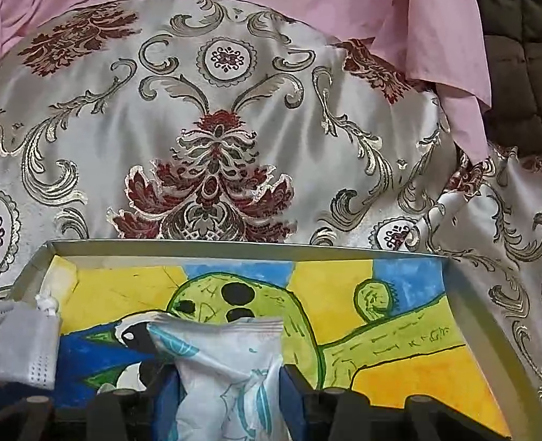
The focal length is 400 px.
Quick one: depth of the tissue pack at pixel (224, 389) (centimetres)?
12.2 centimetres
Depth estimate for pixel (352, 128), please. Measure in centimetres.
39.4 centimetres
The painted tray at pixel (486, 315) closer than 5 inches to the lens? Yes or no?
no
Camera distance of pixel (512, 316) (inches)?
12.0 inches
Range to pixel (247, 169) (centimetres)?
36.8 centimetres
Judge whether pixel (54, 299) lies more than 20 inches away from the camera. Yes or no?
no
